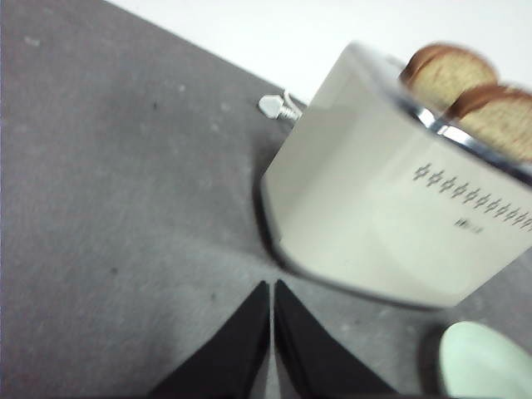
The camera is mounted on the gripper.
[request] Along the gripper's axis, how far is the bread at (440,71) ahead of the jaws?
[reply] Roughly 254mm.
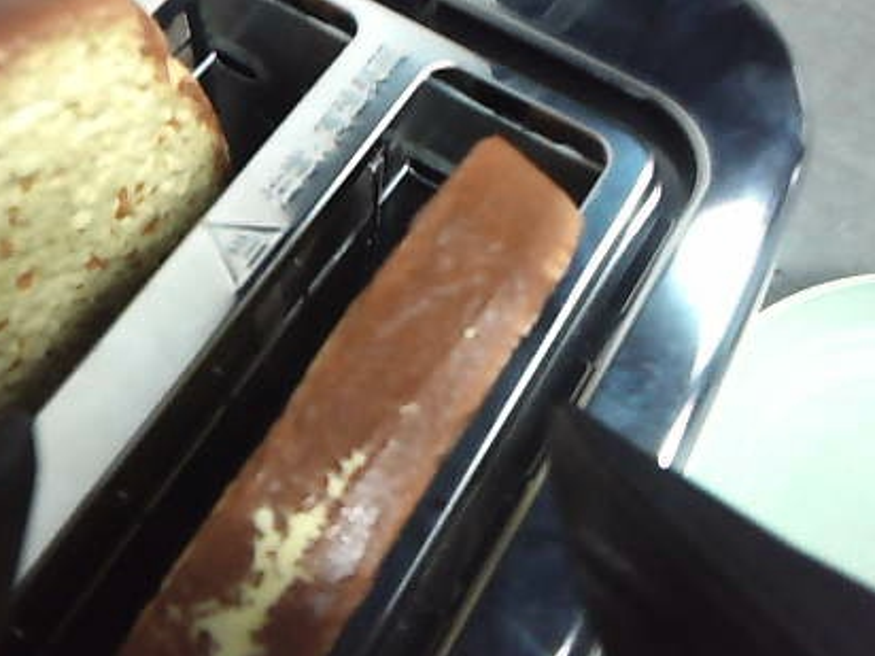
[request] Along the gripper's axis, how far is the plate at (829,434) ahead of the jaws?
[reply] Roughly 175mm.
